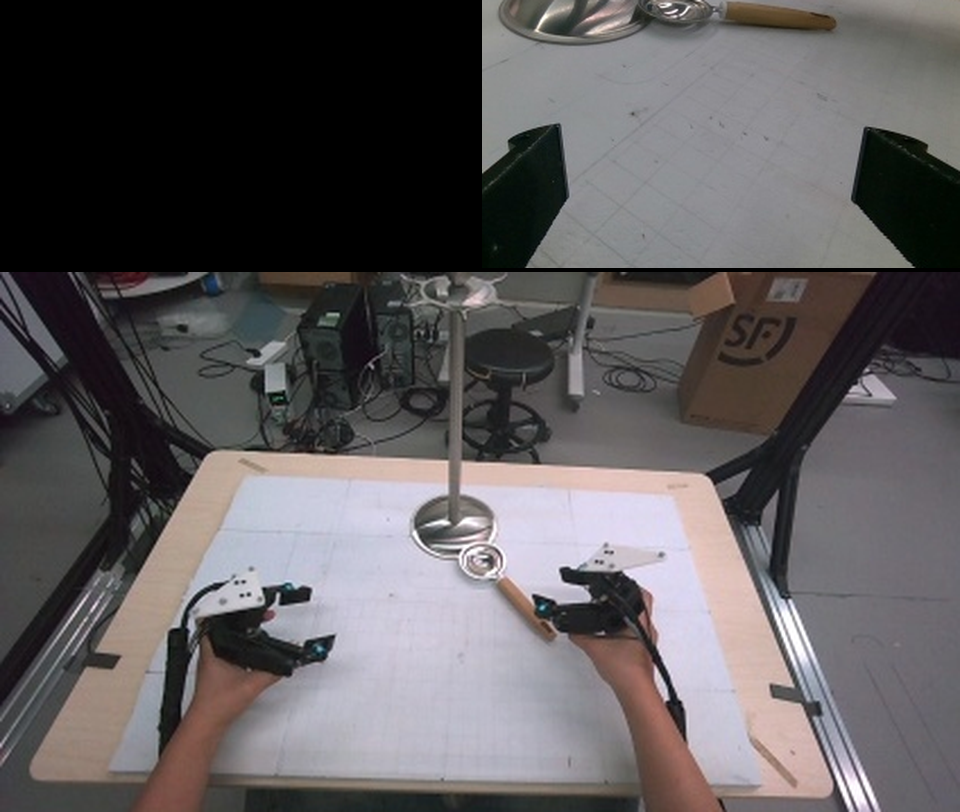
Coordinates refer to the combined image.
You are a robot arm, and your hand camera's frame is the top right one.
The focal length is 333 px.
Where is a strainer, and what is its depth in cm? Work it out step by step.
Position in the image: (735, 13)
Edge pixels: (639, 4), (835, 23)
Apparent size = √((835 - 639)² + (23 - 4)²) = 197 px
Physical size ≈ 20.5 cm
Distance = focal length × physical size / apparent size = 333 × 20.5 / 197 = 34.7 cm
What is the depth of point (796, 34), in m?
0.34
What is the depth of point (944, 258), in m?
0.07
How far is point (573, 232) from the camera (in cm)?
15.1
